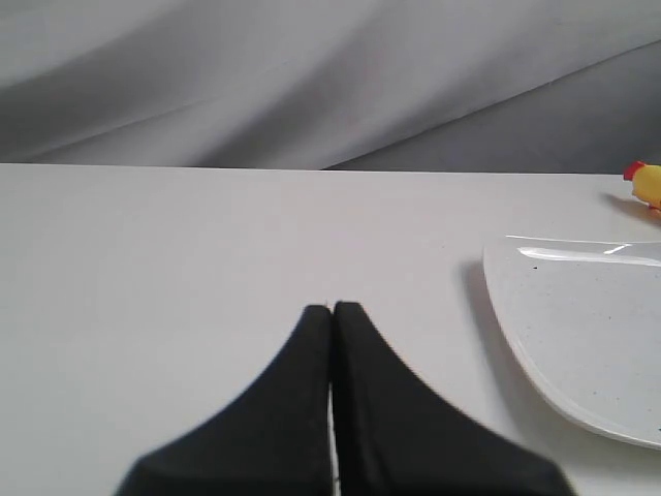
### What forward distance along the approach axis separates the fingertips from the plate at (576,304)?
0.252 m.

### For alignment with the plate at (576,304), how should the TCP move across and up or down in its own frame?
Right by 0.192 m, then down by 0.126 m.

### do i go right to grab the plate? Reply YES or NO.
YES.

